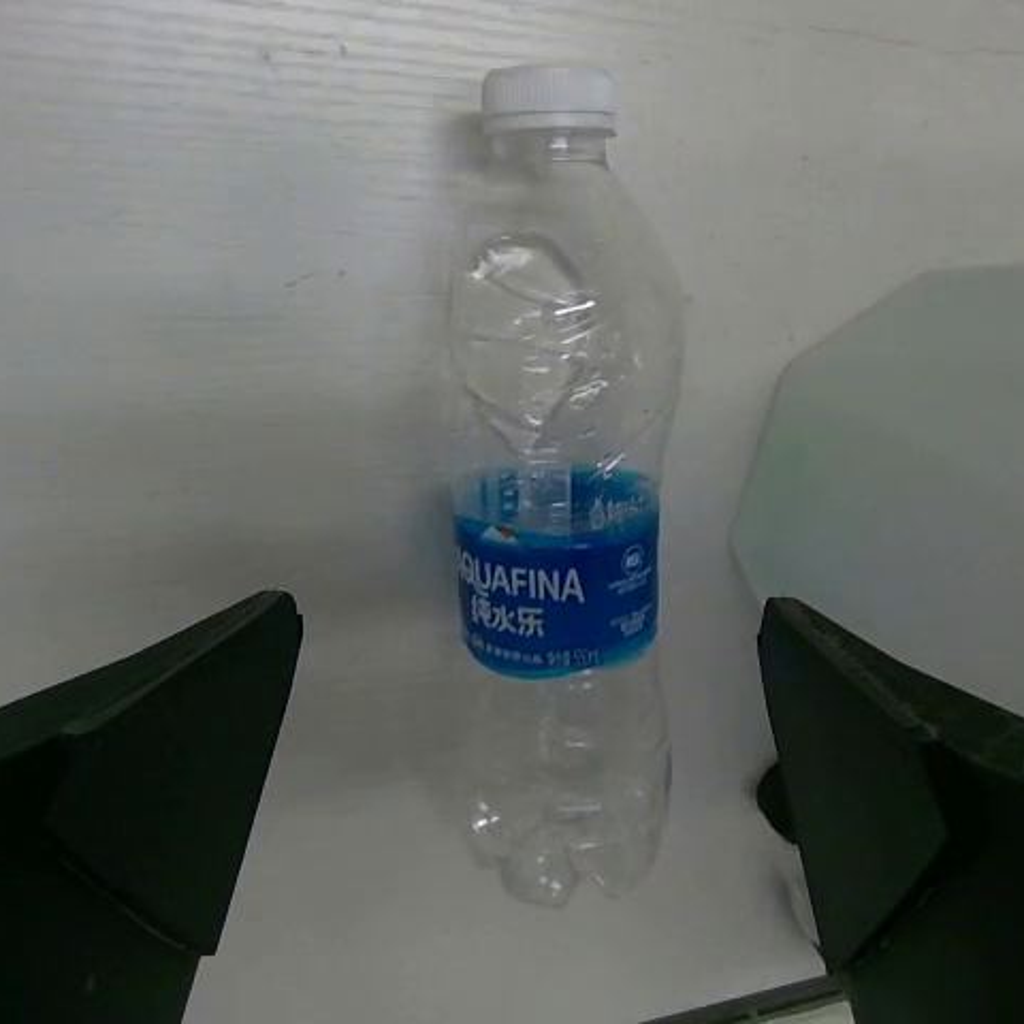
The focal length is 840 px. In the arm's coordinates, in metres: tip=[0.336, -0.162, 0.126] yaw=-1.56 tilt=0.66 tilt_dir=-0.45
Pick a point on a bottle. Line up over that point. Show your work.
Bottle: pixel (592, 436)
Spot straight below the gripper: (414, 470)
Offset right in the image ≈ 0.037 m
Offset up in the image ≈ 0.018 m
Image right, in the arm's axes = (cos(yaw), sin(yaw)) = (cos(-1.56), sin(-1.56)) = (0.011, -1.000)
Image up, in the arm's axes = (-sin(yaw), cos(yaw)) = (1.000, 0.011)
Move = offset right × image right + offset up × image up = 0.037 × (0.011, -1.000) + 0.018 × (1.000, 0.011) = (0.018, -0.037) m
Goal = tip + move = (0.336, -0.162) + (0.018, -0.037) = (0.354, -0.199) m
Distance to move = √(0.018² + (-0.037)²) = 0.041 m
Lined up before moving (within 0.02 m)? 0.041 ≥ 0.02, so no
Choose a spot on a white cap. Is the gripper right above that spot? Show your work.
White cap: pixel (534, 94)
Spot straight below the gripper: (414, 470)
Offset right in the image ≈ 0.023 m
Offset up in the image ≈ 0.096 m
Image right, in the arm's axes = (cos(yaw), sin(yaw)) = (cos(-1.56), sin(-1.56)) = (0.011, -1.000)
Image up, in the arm's axes = (-sin(yaw), cos(yaw)) = (1.000, 0.011)
Move = offset right × image right + offset up × image up = 0.023 × (0.011, -1.000) + 0.096 × (1.000, 0.011) = (0.096, -0.022) m
Goal = tip + move = (0.336, -0.162) + (0.096, -0.022) = (0.432, -0.184) m
Distance to move = √(0.096² + (-0.022)²) = 0.098 m
Lined up (within 0.02 m)? 0.098 ≥ 0.02, so no
